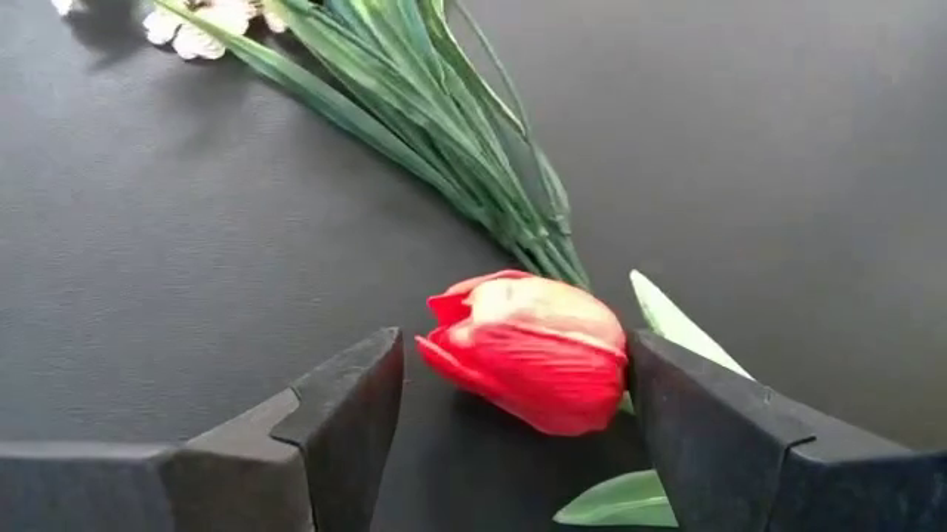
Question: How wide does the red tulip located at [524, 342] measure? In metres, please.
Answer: Looks like 0.030 m.

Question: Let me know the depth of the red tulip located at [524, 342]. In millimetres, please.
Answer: Maybe 100 mm.

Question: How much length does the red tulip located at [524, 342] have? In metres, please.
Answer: It comes to about 0.046 m.

